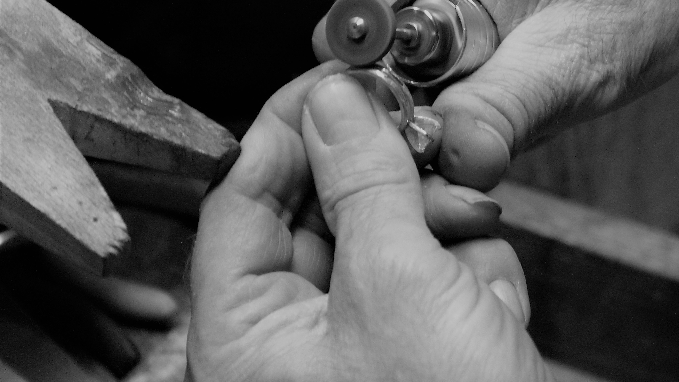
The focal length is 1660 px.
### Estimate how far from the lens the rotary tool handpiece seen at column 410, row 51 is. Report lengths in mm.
around 479 mm

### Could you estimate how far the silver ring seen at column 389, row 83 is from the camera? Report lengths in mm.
around 468 mm

